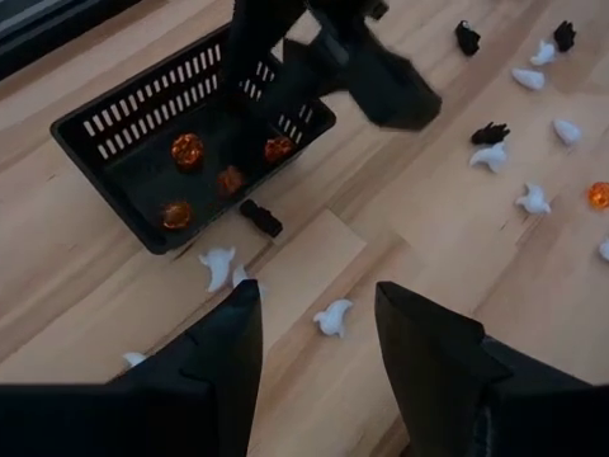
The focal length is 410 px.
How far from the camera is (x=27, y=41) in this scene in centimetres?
31.0

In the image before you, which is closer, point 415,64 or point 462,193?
point 462,193

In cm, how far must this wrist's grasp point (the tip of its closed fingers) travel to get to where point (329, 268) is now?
20.0

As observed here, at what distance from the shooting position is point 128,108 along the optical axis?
0.284m

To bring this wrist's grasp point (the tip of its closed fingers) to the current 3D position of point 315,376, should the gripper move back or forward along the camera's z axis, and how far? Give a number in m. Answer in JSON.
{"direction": "forward", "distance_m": 0.170}

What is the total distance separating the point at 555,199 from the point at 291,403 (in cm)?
28.6

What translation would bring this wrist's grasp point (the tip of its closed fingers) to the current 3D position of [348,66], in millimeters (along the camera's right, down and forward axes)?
(14, -94, 79)

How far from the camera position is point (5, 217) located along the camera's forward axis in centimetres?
27.9

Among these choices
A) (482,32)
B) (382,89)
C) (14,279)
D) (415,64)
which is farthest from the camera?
(482,32)

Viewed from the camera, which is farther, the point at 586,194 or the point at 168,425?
the point at 586,194

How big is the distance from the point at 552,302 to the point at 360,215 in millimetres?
168

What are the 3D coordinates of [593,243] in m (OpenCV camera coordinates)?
(0.248, 0.013, 0.358)

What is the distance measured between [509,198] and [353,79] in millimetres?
234

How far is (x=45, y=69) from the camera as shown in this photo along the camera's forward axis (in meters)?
0.325

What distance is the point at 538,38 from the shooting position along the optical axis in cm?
43.9

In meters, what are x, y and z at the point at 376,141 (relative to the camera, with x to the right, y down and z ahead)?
(0.061, -0.075, 0.357)

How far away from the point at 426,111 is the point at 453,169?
0.174 metres

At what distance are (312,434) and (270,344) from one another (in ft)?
0.208

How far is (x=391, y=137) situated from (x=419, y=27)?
0.457 ft

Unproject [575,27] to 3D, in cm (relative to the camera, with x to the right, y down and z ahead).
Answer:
(29.6, -22.0, 45.6)

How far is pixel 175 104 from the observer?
316 millimetres

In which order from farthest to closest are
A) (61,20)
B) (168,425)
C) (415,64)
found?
(415,64)
(61,20)
(168,425)

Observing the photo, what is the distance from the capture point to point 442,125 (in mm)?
375

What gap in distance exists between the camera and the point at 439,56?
0.405 metres

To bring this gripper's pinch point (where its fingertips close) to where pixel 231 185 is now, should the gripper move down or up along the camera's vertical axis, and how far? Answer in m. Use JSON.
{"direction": "up", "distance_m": 0.052}

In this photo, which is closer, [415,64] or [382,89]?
[382,89]

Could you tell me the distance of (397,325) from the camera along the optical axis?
0.091 metres
